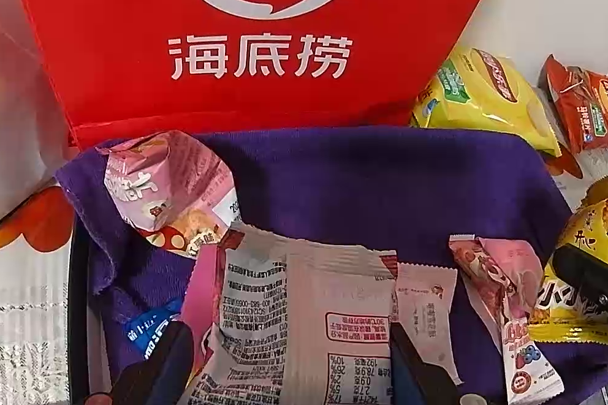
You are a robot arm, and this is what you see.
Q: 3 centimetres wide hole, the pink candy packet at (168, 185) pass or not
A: no
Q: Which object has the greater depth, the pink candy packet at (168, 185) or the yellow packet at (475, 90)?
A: yellow packet
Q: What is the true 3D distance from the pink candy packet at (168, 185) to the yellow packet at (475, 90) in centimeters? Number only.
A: 25.3
